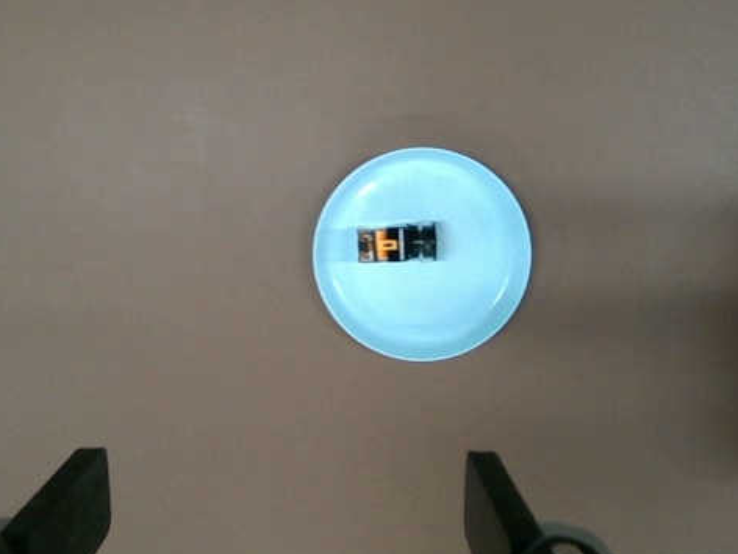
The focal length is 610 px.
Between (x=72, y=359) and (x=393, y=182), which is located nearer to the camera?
(x=393, y=182)

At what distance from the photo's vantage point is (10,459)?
0.609m

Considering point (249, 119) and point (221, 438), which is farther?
point (221, 438)

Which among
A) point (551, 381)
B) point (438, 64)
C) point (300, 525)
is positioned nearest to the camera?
point (438, 64)

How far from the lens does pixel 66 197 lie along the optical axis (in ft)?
1.830

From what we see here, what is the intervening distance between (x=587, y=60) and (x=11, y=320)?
0.587 metres

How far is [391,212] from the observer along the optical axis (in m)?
0.531

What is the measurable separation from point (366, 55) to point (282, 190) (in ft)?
0.454

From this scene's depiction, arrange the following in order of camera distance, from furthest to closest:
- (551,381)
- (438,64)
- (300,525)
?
(300,525)
(551,381)
(438,64)

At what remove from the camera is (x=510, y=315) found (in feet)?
1.731

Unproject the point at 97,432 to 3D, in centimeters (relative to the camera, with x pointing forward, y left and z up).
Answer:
(59.6, 27.3, -15.7)

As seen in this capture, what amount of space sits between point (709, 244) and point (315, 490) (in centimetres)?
41.4

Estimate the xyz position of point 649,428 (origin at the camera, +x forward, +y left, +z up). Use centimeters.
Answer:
(55.4, -24.6, -13.2)

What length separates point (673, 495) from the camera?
1.848 ft

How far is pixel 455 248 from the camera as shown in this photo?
0.534 meters

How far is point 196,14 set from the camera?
20.52 inches

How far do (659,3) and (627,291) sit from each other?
0.237 m

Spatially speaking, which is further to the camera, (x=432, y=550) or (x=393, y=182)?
(x=432, y=550)

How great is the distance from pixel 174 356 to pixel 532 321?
335mm

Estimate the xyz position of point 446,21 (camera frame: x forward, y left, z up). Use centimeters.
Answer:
(50.8, -6.5, 21.6)

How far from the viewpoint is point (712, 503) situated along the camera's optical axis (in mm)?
562

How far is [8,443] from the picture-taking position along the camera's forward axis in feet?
1.989

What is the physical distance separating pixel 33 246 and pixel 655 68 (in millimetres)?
583
